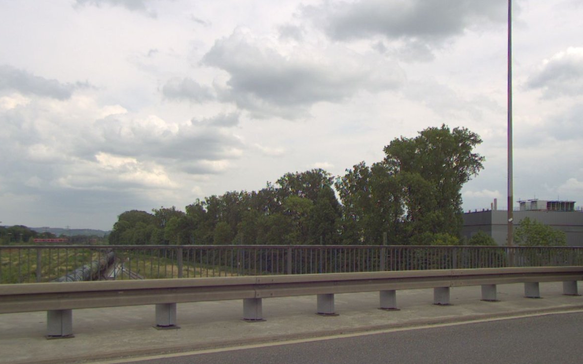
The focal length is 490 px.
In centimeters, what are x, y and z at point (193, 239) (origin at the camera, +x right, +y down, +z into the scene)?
(-193, 109, 944)

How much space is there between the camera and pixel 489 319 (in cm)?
763

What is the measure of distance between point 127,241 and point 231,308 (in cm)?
279

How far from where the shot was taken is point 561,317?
8123 millimetres

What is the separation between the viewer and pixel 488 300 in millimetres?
9134

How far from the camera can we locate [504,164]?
14870 millimetres

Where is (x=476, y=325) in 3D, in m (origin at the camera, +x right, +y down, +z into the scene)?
(2.70, 2.03, 7.08)

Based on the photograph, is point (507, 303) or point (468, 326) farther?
point (507, 303)

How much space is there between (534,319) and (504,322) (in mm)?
705

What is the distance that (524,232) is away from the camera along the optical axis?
7736 cm

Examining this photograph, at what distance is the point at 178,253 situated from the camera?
30.5 ft

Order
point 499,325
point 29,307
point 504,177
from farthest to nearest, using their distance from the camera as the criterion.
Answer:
point 504,177
point 499,325
point 29,307

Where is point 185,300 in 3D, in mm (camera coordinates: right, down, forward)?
(-1763, 1893, 7865)

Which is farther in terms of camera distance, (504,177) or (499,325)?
(504,177)

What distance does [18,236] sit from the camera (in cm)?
784

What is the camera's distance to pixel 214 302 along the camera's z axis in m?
7.76

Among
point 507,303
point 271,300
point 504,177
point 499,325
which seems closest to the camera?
point 499,325

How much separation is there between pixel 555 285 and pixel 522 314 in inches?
173

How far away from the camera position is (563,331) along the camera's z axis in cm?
693

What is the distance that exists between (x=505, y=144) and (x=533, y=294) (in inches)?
243

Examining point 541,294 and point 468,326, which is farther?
point 541,294

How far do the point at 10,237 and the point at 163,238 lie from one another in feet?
8.42

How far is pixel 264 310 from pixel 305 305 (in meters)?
0.80
